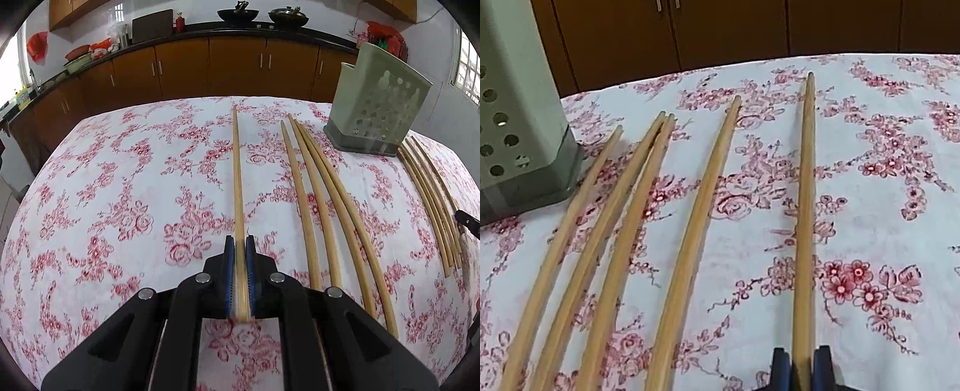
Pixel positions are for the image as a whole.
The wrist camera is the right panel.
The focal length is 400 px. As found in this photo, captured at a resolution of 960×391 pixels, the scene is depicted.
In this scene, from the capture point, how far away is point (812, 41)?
1.32 meters

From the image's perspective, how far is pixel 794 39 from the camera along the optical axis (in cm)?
130.9

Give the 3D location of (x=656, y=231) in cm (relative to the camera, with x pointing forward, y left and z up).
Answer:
(18.6, 3.0, -1.6)

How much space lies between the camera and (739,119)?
0.832ft

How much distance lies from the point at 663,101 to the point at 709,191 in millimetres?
125

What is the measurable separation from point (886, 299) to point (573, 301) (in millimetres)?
126

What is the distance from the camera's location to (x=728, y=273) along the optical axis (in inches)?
6.23

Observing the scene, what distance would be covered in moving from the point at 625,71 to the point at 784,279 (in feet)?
4.40

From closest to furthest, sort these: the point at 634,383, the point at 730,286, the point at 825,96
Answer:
the point at 634,383, the point at 730,286, the point at 825,96

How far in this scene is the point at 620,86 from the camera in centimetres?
33.1

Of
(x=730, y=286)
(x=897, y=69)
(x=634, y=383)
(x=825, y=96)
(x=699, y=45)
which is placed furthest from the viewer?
(x=699, y=45)

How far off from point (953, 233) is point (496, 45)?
228mm

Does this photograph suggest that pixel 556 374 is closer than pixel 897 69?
Yes

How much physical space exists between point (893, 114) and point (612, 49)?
49.20 inches

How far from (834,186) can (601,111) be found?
7.79 inches

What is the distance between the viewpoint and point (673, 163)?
0.23 metres

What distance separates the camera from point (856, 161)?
0.665ft

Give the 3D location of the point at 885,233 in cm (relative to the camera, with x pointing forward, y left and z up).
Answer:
(16.0, -7.1, -1.5)

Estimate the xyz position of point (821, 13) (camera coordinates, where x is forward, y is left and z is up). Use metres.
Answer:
(1.246, -0.313, 0.638)

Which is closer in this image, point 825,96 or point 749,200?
point 749,200

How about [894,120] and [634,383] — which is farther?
[894,120]

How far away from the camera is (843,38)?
1307 millimetres

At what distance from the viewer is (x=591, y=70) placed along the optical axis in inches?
52.24
